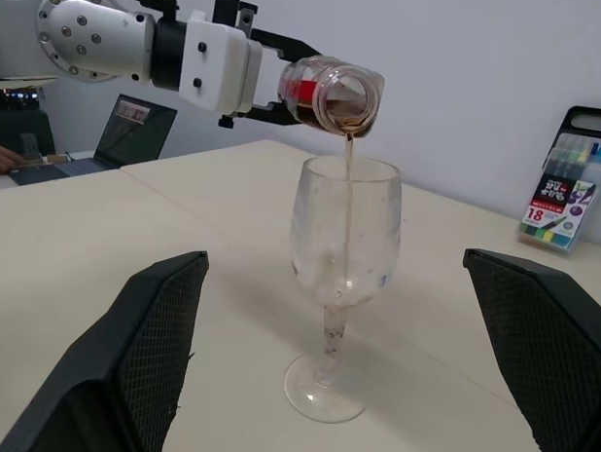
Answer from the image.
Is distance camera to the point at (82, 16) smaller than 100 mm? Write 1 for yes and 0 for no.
0
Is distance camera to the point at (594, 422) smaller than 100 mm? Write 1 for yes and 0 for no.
1
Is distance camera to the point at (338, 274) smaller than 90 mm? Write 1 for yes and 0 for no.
0
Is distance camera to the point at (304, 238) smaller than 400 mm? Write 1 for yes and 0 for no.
1
